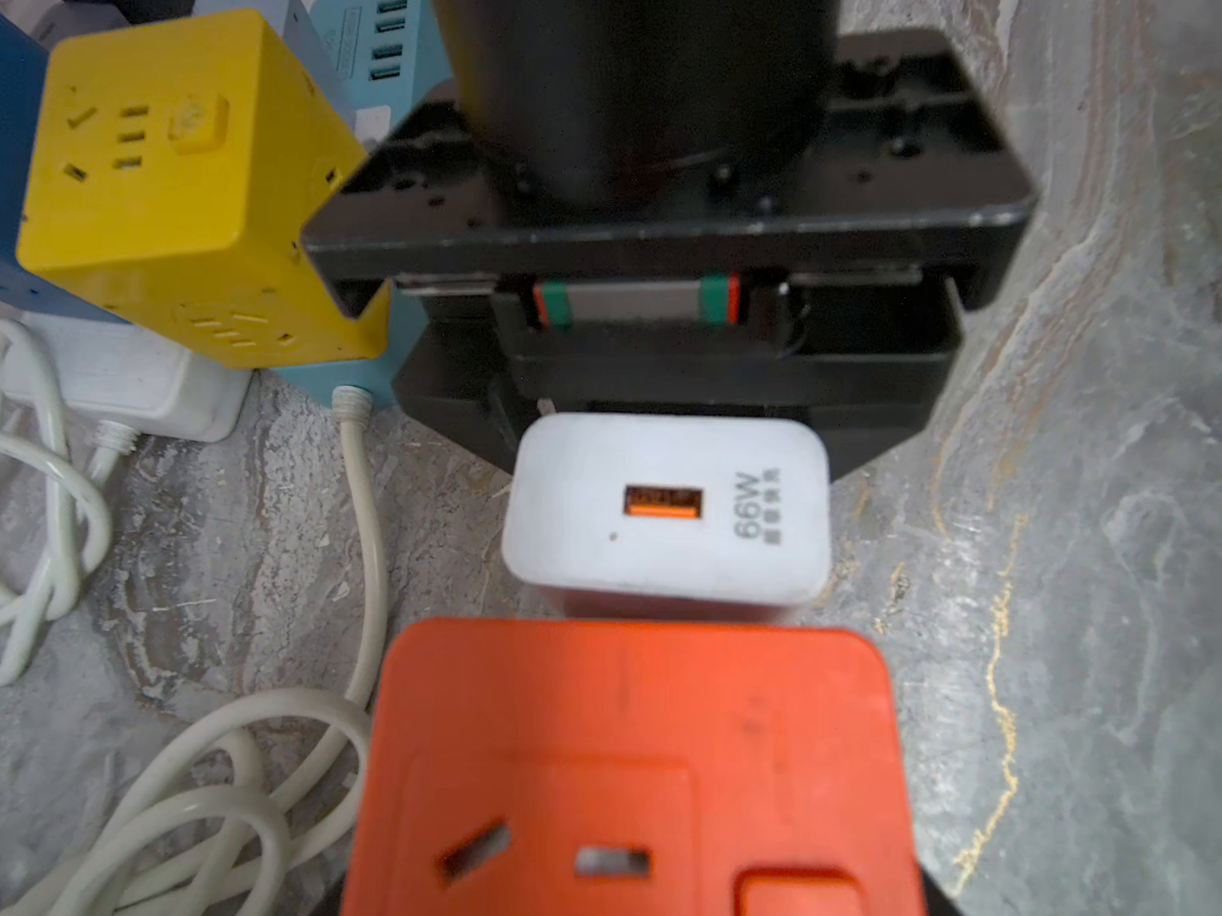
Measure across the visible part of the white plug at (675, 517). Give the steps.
Physical size ≈ 4.7 cm
Edge pixels: (507, 512), (829, 523)
Size in the image = √((829 - 507)² + (523 - 512)²) = 322 px
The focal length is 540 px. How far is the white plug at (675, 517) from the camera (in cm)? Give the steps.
Distance from the camera = focal length · physical size / size in the image = 540 · 4.7 / 322 = 7.9 cm
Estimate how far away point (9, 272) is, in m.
0.164
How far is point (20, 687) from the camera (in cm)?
19.9
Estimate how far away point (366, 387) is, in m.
0.190
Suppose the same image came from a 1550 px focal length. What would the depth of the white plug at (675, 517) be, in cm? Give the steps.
Distance from the camera = focal length · physical size / size in the image = 1550 · 4.7 / 322 = 22.6 cm
